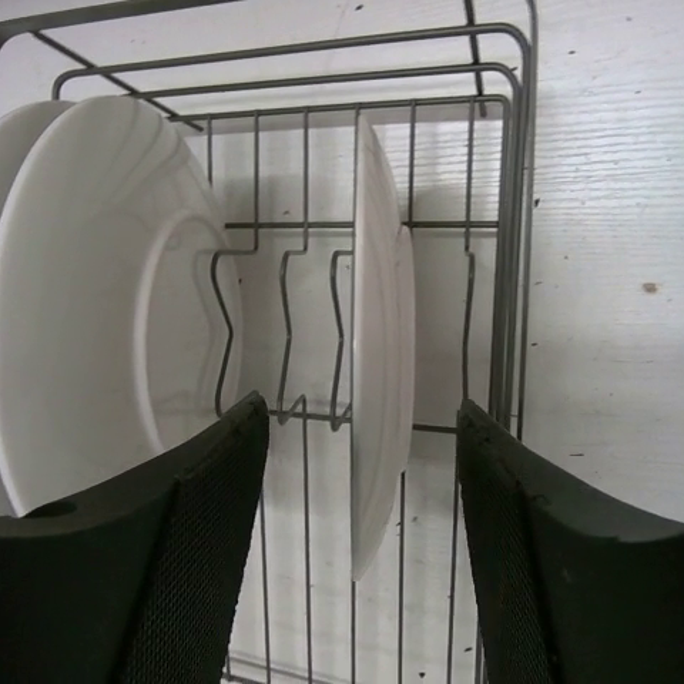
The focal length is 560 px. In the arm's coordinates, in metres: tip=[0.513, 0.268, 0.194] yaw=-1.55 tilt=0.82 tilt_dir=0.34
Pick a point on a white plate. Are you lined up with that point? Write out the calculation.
White plate: at (104, 334)
Spot straight below the gripper: (475, 345)
Gap right in the image ≈ -0.108 m
Gap up in the image ≈ 0.016 m
Image right, in the arm's axes = (cos(yaw), sin(yaw)) = (cos(-1.55), sin(-1.55)) = (0.021, -1.000)
Image up, in the arm's axes = (-sin(yaw), cos(yaw)) = (1.000, 0.021)
Move = gap right × image right + gap up × image up = -0.108 × (0.021, -1.000) + 0.016 × (1.000, 0.021) = (0.014, 0.108) m
New position = tip + move = (0.513, 0.268) + (0.014, 0.108) = (0.527, 0.376) m
Distance to move = √(0.014² + 0.108²) = 0.109 m
Lined up (within 0.02 m)? 0.109 ≥ 0.02, so no
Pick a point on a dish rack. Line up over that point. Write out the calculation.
Dish rack: at (456, 121)
Spot straight below the gripper: (475, 345)
Gap right in the image ≈ -0.012 m
Gap up in the image ≈ 0.121 m
Image right, in the arm's axes = (cos(yaw), sin(yaw)) = (cos(-1.55), sin(-1.55)) = (0.021, -1.000)
Image up, in the arm's axes = (-sin(yaw), cos(yaw)) = (1.000, 0.021)
Move = gap right × image right + gap up × image up = -0.012 × (0.021, -1.000) + 0.121 × (1.000, 0.021) = (0.121, 0.015) m
New position = tip + move = (0.513, 0.268) + (0.121, 0.015) = (0.634, 0.283) m
Distance to move = √(0.121² + 0.015²) = 0.122 m
Lined up to begin with (within 0.02 m)? 0.122 ≥ 0.02, so no
